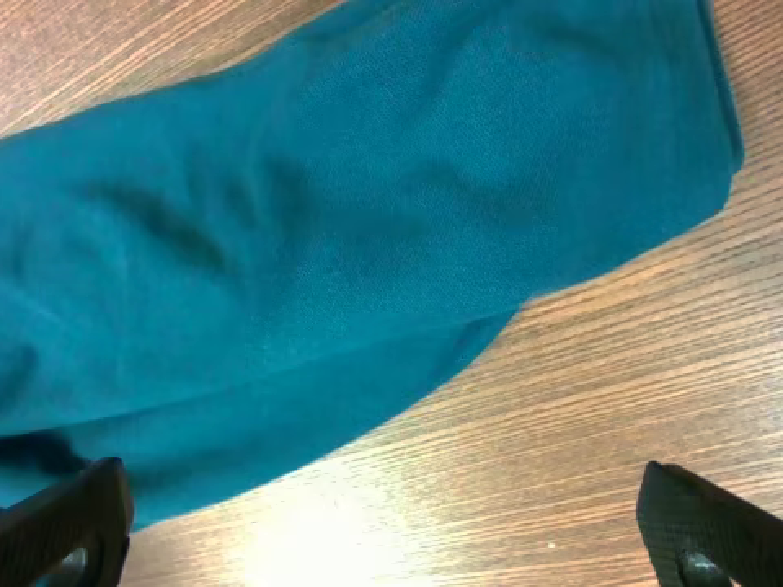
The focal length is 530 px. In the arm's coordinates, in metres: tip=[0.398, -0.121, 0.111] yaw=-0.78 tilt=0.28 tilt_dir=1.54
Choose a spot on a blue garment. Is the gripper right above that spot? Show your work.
Blue garment: at (199, 274)
Where the gripper would land: (454, 317)
Offset right in the image ≈ -0.105 m
Offset up in the image ≈ 0.013 m
Image right, in the arm's axes = (cos(yaw), sin(yaw)) = (cos(-0.78), sin(-0.78)) = (0.711, -0.703)
Image up, in the arm's axes = (-sin(yaw), cos(yaw)) = (0.703, 0.711)
Move = offset right × image right + offset up × image up = -0.105 × (0.711, -0.703) + 0.013 × (0.703, 0.711) = (-0.066, 0.083) m
Target = tip + move = (0.398, -0.121) + (-0.066, 0.083) = (0.332, -0.038) m
Distance to move = √((-0.066)² + 0.083²) = 0.106 m
Lined up (within 0.02 m)? 0.106 ≥ 0.02, so no
